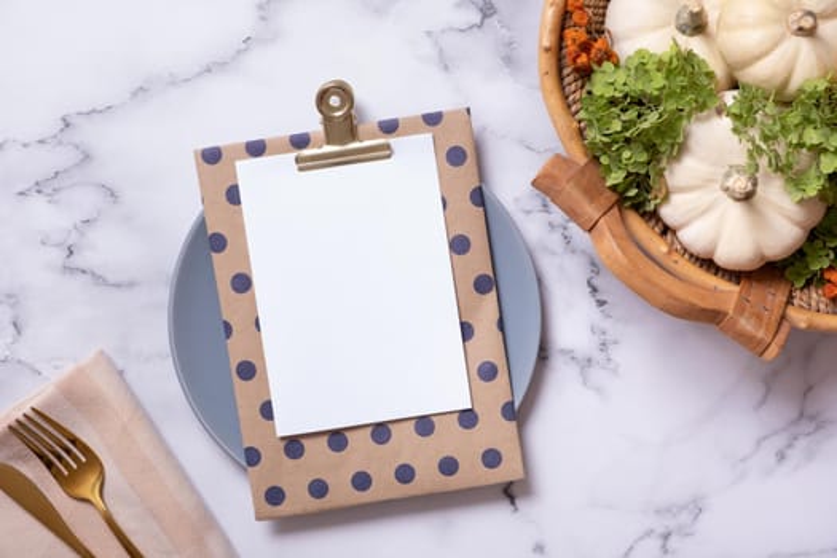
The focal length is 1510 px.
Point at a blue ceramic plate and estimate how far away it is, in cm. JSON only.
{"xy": [211, 341], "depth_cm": 109.3}
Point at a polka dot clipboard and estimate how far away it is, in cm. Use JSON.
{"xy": [380, 442], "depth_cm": 109.1}
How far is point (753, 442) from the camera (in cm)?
112.0
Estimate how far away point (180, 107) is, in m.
1.105
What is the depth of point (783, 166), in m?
0.979
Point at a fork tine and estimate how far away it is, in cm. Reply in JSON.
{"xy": [43, 444], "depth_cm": 108.7}
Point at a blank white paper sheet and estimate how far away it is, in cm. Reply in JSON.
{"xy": [354, 290], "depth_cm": 108.4}
